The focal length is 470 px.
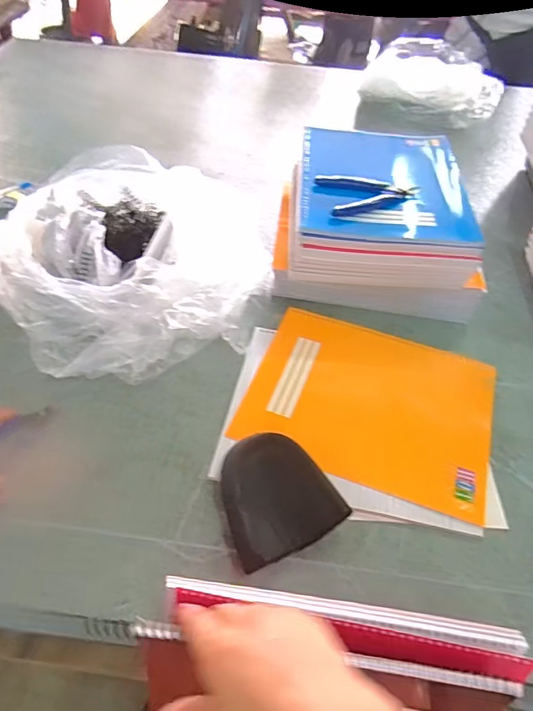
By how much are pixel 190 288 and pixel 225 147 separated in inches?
17.20

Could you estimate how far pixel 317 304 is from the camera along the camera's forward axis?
24.22 inches

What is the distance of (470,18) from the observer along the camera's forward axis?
156.2cm

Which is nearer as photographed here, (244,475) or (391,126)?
(244,475)

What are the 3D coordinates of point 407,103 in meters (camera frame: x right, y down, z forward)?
(0.301, -0.538, 1.008)

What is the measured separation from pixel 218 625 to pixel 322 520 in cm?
14.8

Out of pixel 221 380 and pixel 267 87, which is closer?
pixel 221 380

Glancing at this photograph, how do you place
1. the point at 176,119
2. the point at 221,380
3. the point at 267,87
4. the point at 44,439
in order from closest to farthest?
the point at 44,439, the point at 221,380, the point at 176,119, the point at 267,87

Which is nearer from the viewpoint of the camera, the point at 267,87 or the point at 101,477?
the point at 101,477

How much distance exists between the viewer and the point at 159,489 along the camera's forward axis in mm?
436

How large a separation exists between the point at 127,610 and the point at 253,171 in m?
0.701

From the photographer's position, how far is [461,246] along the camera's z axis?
1.709ft

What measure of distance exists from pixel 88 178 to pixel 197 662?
2.008 ft

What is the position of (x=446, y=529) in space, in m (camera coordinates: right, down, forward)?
(0.159, 0.153, 0.417)

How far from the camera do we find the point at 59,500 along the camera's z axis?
16.59 inches

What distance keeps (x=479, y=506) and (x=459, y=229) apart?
295 millimetres

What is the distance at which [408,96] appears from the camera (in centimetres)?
100.5

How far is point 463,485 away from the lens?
0.441 meters

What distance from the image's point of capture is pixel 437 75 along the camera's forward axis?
1.070m

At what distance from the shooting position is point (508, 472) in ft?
1.509

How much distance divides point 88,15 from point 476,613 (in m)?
2.572

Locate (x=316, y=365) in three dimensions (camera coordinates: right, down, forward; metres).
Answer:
(0.056, 0.012, 0.528)

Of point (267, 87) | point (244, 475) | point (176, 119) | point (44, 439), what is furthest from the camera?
point (267, 87)
